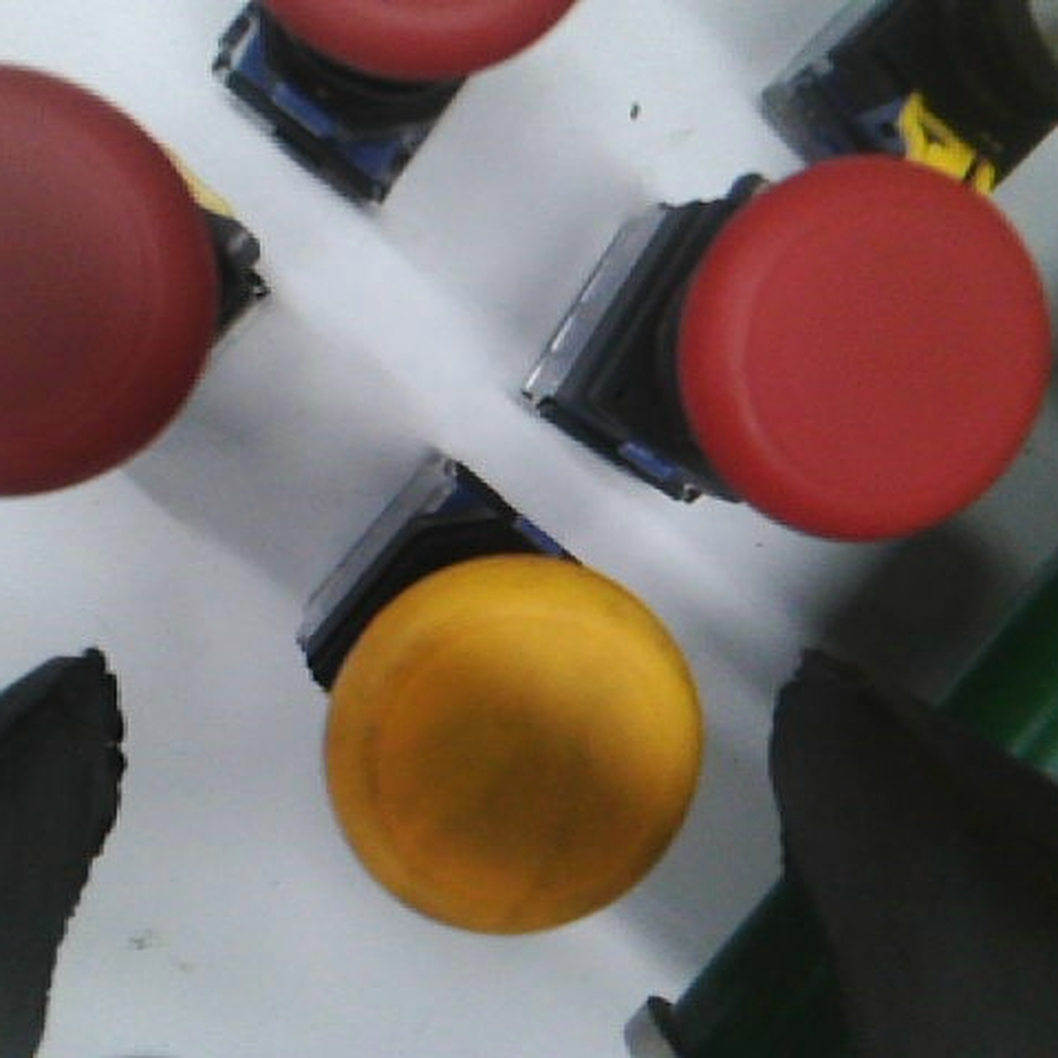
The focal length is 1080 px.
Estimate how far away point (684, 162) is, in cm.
17.8
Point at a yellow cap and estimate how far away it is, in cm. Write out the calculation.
Pixel: (512, 739)
Opposite edges: (378, 878), (647, 608)
Size in pixels = sqrt((647 - 378)^2 + (878 - 608)^2) = 381 px
Actual size ≈ 3.7 cm
Distance = focal length * actual size / size in pixels = 1080 * 3.7 / 381 = 10.5 cm
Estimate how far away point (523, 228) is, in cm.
17.5
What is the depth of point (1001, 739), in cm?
12.3
